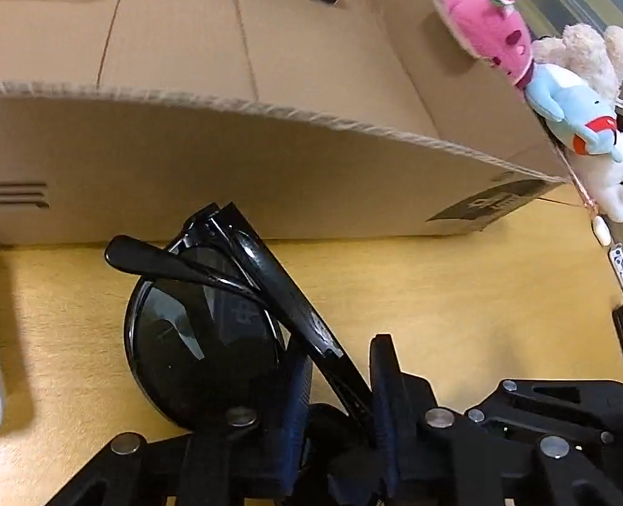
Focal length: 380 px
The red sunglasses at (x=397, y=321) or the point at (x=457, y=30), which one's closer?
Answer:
not in this picture
Camera distance of the point at (x=109, y=407)? Measure in centimeters. Just the number.
Answer:
10.9
Depth reading at the desk at (x=462, y=285)? Measure in centimeters. Just the number.
Answer:
23.1
Estimate how far from the lens the folded black plastic sunglasses at (x=215, y=328) is. Measure in centimeters. Just the number.
Answer:
10.7
